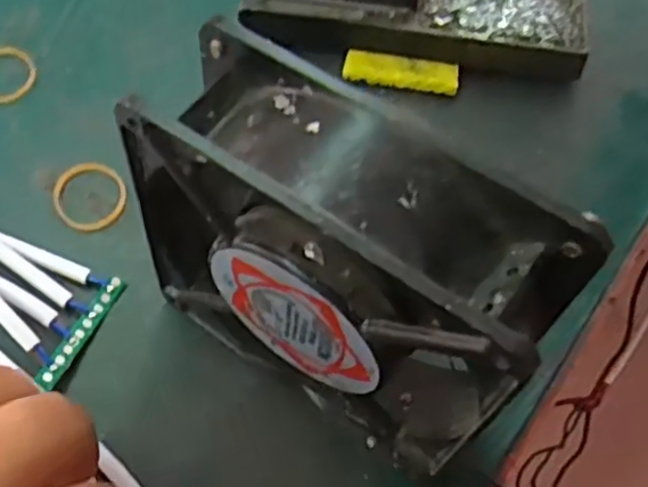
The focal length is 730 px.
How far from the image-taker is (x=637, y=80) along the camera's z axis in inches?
14.19

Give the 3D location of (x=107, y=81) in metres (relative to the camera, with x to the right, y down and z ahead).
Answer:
(-0.102, -0.076, 0.335)

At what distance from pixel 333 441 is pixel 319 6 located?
0.199 metres

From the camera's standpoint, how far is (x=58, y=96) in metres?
0.330

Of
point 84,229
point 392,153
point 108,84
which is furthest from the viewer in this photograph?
point 108,84

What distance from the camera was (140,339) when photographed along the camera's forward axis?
27.6 cm

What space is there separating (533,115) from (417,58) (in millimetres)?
60

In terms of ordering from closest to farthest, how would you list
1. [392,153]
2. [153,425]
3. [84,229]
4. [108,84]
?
[392,153]
[153,425]
[84,229]
[108,84]

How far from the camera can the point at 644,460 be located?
1344 mm

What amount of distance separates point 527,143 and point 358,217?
7.84 inches

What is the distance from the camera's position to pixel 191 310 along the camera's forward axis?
27.3cm

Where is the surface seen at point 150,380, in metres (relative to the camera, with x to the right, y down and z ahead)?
(-0.066, 0.052, 0.270)

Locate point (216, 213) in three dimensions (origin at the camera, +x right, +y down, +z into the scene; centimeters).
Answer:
(-3.0, -0.8, 19.6)

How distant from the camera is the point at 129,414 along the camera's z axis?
265mm

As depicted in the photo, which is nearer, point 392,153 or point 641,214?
point 392,153

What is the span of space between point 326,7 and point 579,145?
0.132m

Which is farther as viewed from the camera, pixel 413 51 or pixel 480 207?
pixel 413 51

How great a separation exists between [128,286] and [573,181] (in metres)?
0.198

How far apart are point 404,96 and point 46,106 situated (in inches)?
6.57

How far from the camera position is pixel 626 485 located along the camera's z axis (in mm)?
1375

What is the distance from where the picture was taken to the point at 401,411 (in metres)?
0.250

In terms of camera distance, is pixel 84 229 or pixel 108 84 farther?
pixel 108 84

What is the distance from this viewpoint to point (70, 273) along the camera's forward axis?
0.278 metres
